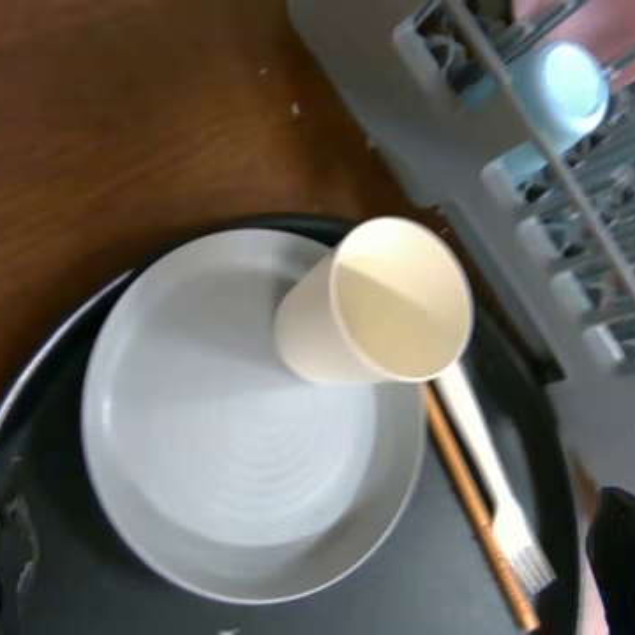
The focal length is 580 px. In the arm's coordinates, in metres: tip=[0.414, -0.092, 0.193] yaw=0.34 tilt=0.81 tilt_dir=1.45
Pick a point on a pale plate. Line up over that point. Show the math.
Pale plate: at (253, 466)
Spot straight below the gripper: (132, 482)
Gap right in the picture ≈ 0.061 m
Gap up in the picture ≈ 0.008 m
Picture right, in the arm's axes = (cos(yaw), sin(yaw)) = (cos(0.34), sin(0.34)) = (0.943, 0.333)
Picture up, in the arm's axes = (-sin(yaw), cos(yaw)) = (-0.333, 0.943)
Move = gap right × picture right + gap up × picture up = 0.061 × (0.943, 0.333) + 0.008 × (-0.333, 0.943) = (0.055, 0.028) m
Target = tip + move = (0.414, -0.092) + (0.055, 0.028) = (0.469, -0.064) m
Distance to move = √(0.055² + 0.028²) = 0.062 m
Lined up before moving (within 0.02 m)? 0.062 ≥ 0.02, so no
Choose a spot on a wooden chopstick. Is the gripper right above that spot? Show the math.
Wooden chopstick: at (438, 420)
Spot straight below the gripper: (132, 482)
Gap right in the picture ≈ 0.182 m
Gap up in the picture ≈ 0.037 m
Picture right, in the arm's axes = (cos(yaw), sin(yaw)) = (cos(0.34), sin(0.34)) = (0.943, 0.333)
Picture up, in the arm's axes = (-sin(yaw), cos(yaw)) = (-0.333, 0.943)
Move = gap right × picture right + gap up × picture up = 0.182 × (0.943, 0.333) + 0.037 × (-0.333, 0.943) = (0.159, 0.095) m
Target = tip + move = (0.414, -0.092) + (0.159, 0.095) = (0.573, 0.003) m
Distance to move = √(0.159² + 0.095²) = 0.185 m
Lined up (within 0.02 m)? 0.185 ≥ 0.02, so no
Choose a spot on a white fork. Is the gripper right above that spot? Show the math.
White fork: at (515, 538)
Spot straight below the gripper: (132, 482)
Gap right in the picture ≈ 0.240 m
Gap up in the picture ≈ -0.036 m
Picture right, in the arm's axes = (cos(yaw), sin(yaw)) = (cos(0.34), sin(0.34)) = (0.943, 0.333)
Picture up, in the arm's axes = (-sin(yaw), cos(yaw)) = (-0.333, 0.943)
Move = gap right × picture right + gap up × picture up = 0.240 × (0.943, 0.333) + (-0.036) × (-0.333, 0.943) = (0.238, 0.046) m
Target = tip + move = (0.414, -0.092) + (0.238, 0.046) = (0.652, -0.046) m
Distance to move = √(0.238² + 0.046²) = 0.242 m
Lined up (within 0.02 m)? 0.242 ≥ 0.02, so no
